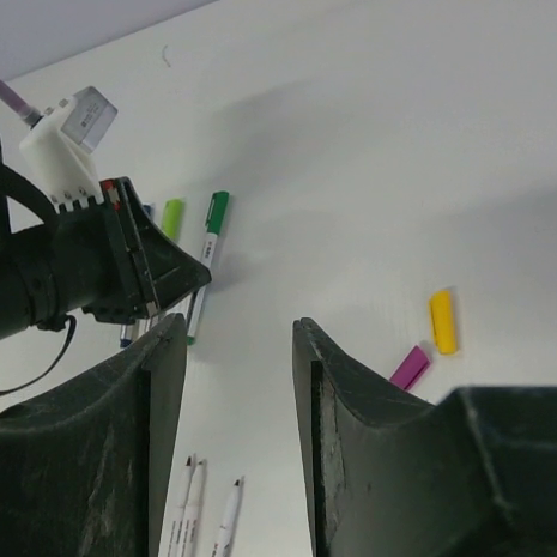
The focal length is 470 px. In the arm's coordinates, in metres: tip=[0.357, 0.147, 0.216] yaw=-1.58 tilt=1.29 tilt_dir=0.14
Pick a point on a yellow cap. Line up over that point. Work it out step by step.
Yellow cap: at (443, 321)
Where the gripper would land: (387, 390)
Error right in the image ~ 0.043 m
Error up in the image ~ 0.042 m
Image right, in the arm's axes = (cos(yaw), sin(yaw)) = (cos(-1.58), sin(-1.58)) = (-0.009, -1.000)
Image up, in the arm's axes = (-sin(yaw), cos(yaw)) = (1.000, -0.009)
Move = error right * image right + error up * image up = 0.043 * (-0.009, -1.000) + 0.042 * (1.000, -0.009) = (0.042, -0.043) m
New position = tip + move = (0.357, 0.147) + (0.042, -0.043) = (0.399, 0.104) m
Distance to move = sqrt(0.042**2 + (-0.043)**2) = 0.060 m
Lined up already (within 0.02 m)? 0.060 >= 0.02, so no
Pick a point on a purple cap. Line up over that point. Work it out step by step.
Purple cap: at (411, 365)
Where the gripper would land: (387, 390)
Error right in the image ~ 0.019 m
Error up in the image ~ 0.015 m
Image right, in the arm's axes = (cos(yaw), sin(yaw)) = (cos(-1.58), sin(-1.58)) = (-0.009, -1.000)
Image up, in the arm's axes = (-sin(yaw), cos(yaw)) = (1.000, -0.009)
Move = error right * image right + error up * image up = 0.019 * (-0.009, -1.000) + 0.015 * (1.000, -0.009) = (0.015, -0.019) m
New position = tip + move = (0.357, 0.147) + (0.015, -0.019) = (0.372, 0.128) m
Distance to move = sqrt(0.015**2 + (-0.019)**2) = 0.024 m
Lined up already (within 0.02 m)? 0.024 >= 0.02, so no
